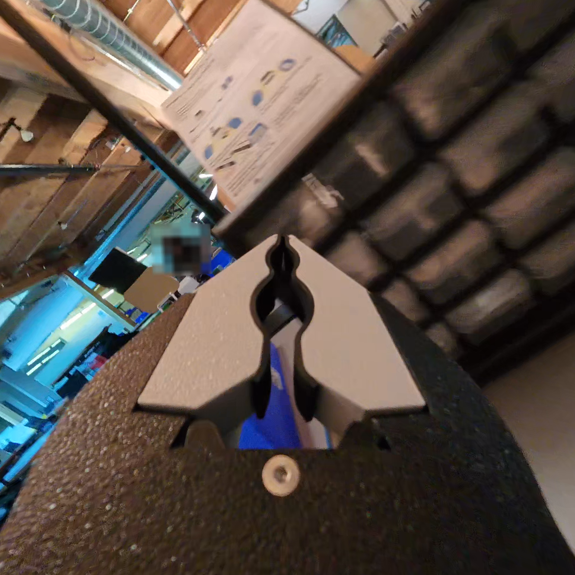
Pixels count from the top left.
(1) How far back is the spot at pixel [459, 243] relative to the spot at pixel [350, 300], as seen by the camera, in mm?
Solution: 97
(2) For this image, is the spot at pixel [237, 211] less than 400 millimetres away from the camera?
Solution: yep
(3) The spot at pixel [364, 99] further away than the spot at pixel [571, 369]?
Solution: nope
